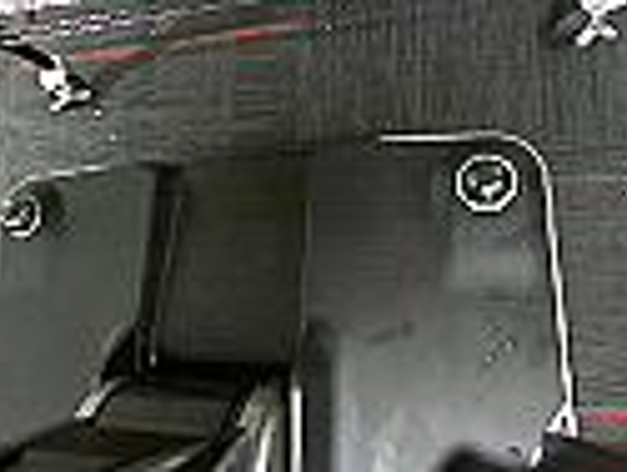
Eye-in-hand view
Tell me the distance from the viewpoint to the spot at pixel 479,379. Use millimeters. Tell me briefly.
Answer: The spot at pixel 479,379 has a depth from the camera of 384mm.
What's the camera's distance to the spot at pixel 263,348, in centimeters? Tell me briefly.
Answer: The camera sees the spot at pixel 263,348 at a depth of 46.6cm.
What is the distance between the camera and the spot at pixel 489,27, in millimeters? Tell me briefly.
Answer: The spot at pixel 489,27 appears at a camera distance of 693mm.
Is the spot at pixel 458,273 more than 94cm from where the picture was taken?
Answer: no
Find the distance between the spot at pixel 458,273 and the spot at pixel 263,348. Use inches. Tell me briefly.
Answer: From the spot at pixel 458,273 to the spot at pixel 263,348 it is 8.5in.
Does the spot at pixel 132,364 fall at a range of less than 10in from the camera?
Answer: no
